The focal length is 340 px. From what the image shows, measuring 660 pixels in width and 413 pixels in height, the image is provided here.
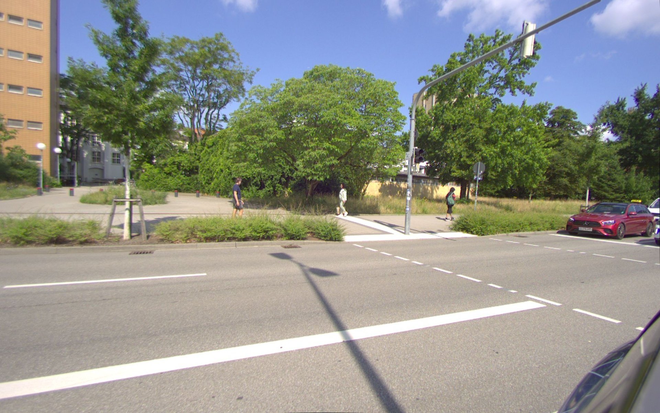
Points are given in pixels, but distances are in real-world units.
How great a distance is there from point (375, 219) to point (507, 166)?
45.9 feet

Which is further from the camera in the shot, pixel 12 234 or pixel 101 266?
pixel 12 234

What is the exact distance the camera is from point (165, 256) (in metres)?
7.69

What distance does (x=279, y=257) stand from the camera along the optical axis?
7920 mm

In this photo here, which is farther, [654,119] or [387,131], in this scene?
[654,119]

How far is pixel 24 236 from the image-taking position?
7.83 metres

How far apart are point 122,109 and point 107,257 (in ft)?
11.5

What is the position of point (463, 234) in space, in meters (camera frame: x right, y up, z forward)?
(5.40, -1.21, 13.34)

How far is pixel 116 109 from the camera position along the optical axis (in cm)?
850

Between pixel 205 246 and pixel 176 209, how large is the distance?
9.24 metres

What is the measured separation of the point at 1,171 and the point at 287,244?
2745 centimetres

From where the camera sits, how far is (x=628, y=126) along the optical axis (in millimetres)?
48971

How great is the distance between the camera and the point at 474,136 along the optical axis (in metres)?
27.6

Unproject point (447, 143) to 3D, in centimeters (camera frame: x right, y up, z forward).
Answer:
(944, 440, 2639)

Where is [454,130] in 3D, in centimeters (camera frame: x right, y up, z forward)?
(993, 532, 2630)

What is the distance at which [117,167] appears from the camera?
257 feet

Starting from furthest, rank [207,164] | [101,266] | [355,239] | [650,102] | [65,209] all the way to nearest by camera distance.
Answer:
[650,102] → [207,164] → [65,209] → [355,239] → [101,266]

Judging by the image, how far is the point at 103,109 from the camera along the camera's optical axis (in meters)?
8.10

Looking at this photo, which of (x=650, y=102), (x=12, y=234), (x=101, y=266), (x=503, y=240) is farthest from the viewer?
(x=650, y=102)

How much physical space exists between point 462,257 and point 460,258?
241 millimetres

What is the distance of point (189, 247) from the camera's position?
29.2ft

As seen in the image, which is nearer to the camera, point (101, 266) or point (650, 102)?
point (101, 266)

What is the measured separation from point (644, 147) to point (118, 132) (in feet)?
206
